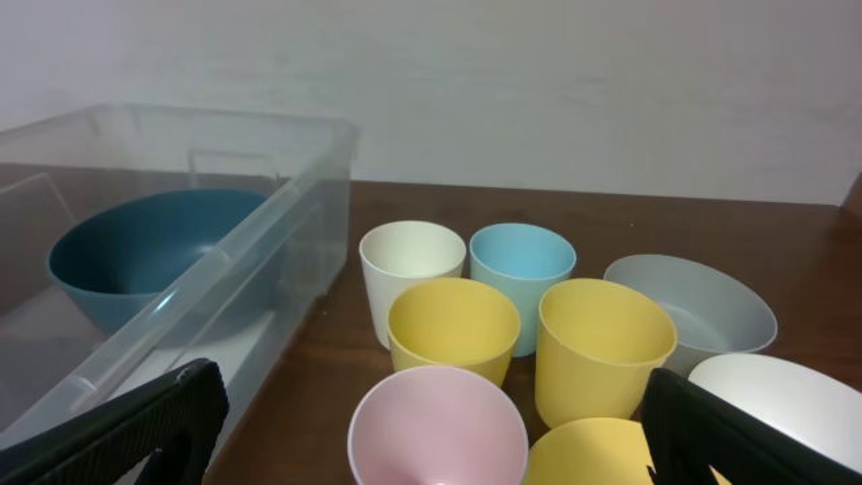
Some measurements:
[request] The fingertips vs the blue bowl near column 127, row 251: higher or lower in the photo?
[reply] lower
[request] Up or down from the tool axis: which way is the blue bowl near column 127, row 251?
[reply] down
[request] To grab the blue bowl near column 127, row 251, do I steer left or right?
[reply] left
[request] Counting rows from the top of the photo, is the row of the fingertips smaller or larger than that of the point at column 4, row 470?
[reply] smaller
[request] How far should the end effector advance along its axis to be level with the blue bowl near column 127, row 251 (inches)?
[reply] 9.9 in
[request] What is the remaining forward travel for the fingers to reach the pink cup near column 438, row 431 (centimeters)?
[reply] 9.6 cm
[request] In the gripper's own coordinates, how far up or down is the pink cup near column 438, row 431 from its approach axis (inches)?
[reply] down by 4.6 in
